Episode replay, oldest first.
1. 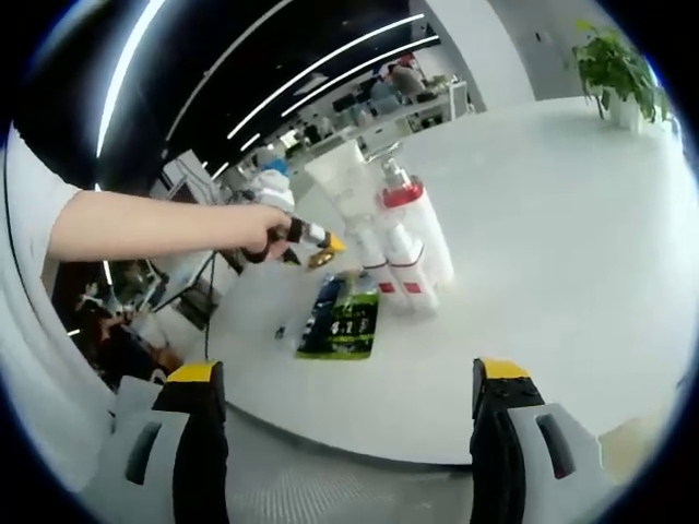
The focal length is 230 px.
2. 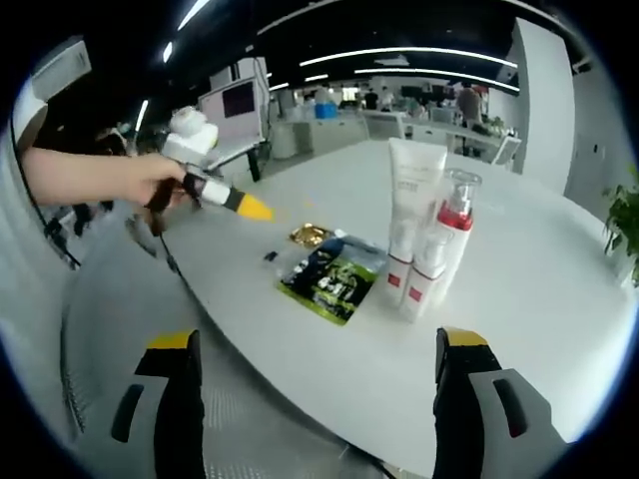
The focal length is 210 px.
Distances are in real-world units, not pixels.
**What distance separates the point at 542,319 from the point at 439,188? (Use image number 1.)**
roughly 0.352 m

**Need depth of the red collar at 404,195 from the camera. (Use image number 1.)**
The camera is 0.196 m from the red collar at 404,195.

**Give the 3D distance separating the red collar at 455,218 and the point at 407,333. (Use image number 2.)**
Around 0.139 m, point to point.

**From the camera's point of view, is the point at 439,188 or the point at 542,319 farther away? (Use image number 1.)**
The point at 439,188 is more distant.

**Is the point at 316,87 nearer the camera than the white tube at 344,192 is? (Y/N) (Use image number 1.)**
N.

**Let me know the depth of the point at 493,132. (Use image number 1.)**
It's 0.535 m away.

